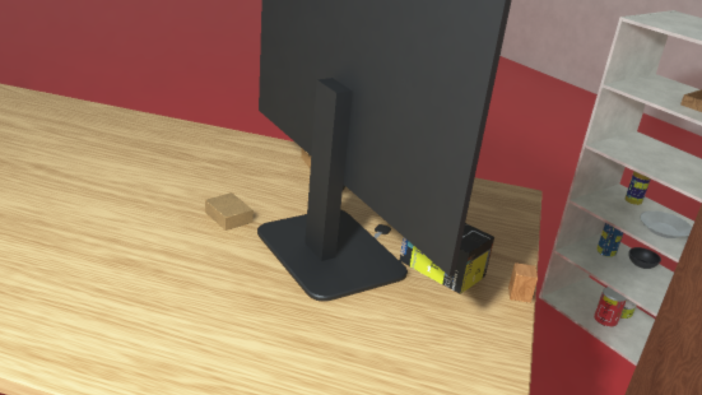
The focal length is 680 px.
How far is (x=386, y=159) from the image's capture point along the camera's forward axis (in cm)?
88.3

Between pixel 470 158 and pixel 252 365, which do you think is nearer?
pixel 470 158

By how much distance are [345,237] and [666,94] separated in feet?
4.115

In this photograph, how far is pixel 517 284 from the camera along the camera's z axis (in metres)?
1.003

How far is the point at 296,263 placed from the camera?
102.8 centimetres

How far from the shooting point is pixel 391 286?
1.018m

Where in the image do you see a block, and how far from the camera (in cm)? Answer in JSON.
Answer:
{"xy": [522, 282], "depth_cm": 100.0}

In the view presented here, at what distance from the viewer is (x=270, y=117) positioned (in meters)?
1.172

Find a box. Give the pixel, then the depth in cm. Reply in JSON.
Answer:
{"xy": [228, 212], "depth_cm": 111.0}

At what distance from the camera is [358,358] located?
0.871 meters

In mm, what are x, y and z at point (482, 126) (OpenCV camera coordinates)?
(137, -74, 723)

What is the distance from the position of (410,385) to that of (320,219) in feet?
0.959

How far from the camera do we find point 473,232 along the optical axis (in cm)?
103.2

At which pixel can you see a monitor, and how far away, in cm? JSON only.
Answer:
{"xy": [375, 93], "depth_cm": 87.9}

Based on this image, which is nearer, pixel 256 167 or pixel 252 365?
pixel 252 365

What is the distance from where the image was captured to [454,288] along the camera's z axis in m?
1.020

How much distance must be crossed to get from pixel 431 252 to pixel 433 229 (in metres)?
0.031

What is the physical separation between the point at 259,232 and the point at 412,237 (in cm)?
32.3

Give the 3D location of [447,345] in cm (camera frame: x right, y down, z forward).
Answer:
(12.8, 19.7, 91.1)

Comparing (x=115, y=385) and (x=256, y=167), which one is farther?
(x=256, y=167)
